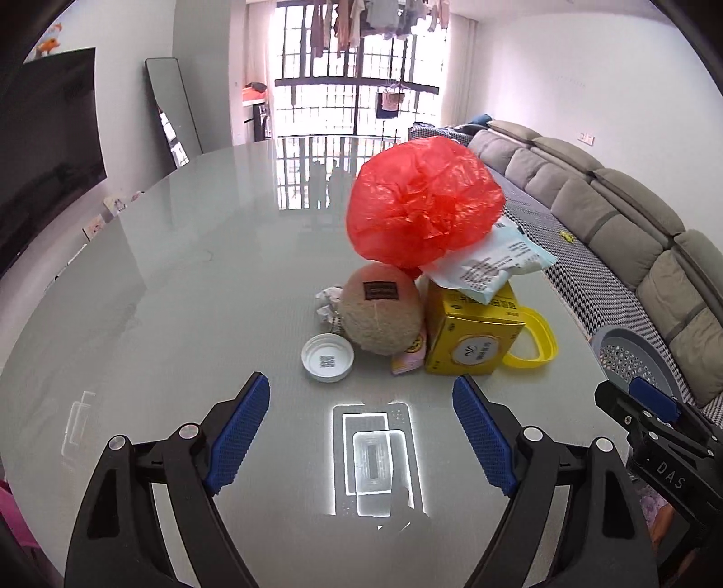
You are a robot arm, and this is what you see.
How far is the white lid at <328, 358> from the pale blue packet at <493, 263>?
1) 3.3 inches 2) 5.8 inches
2)
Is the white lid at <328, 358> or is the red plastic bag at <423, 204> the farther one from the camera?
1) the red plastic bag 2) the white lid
2)
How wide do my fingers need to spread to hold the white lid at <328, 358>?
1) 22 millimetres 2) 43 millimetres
2)
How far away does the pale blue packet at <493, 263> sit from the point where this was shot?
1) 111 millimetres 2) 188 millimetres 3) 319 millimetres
2)
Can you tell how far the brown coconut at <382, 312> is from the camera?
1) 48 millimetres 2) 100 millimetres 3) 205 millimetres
3)
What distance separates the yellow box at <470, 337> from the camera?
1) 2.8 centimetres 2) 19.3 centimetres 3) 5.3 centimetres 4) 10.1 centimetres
2)
